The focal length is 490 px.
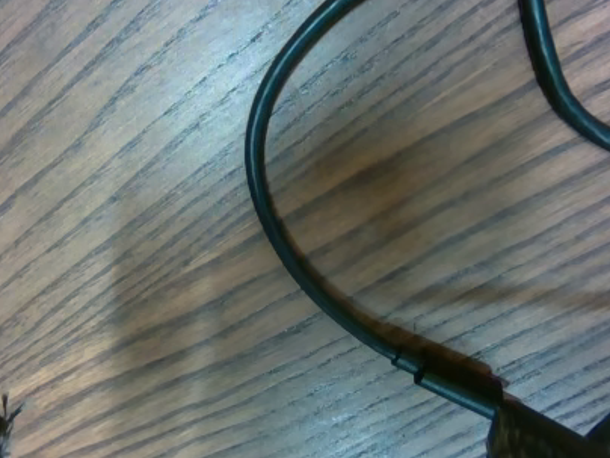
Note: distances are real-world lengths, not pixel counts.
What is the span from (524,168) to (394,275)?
4.2 centimetres

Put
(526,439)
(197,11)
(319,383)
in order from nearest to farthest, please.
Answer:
(526,439)
(197,11)
(319,383)

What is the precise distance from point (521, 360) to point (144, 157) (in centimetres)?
11.8

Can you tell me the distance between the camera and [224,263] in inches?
5.40

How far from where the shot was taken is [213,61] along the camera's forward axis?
12.5cm

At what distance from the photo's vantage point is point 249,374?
0.144 meters

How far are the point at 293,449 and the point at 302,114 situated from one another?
10.0 cm

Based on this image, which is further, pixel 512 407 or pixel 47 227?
pixel 47 227

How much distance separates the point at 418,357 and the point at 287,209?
0.055 m

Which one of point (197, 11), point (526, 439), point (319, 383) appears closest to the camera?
point (526, 439)

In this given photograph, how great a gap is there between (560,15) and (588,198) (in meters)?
0.044

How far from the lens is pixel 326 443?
0.148 meters

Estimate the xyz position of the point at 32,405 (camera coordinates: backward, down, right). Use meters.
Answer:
(-0.150, 0.058, -0.089)

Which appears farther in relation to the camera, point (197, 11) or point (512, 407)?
point (197, 11)

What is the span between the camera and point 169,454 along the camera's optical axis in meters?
0.152

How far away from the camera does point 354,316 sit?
139 mm

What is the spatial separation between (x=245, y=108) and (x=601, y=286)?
104mm

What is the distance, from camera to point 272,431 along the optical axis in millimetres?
148

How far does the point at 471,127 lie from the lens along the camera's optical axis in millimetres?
127

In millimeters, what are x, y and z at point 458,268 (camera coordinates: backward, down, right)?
(-135, 11, 40)

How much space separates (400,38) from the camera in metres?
0.123

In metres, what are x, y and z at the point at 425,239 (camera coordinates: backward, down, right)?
(-0.134, 0.003, 0.031)

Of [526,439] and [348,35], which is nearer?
[526,439]
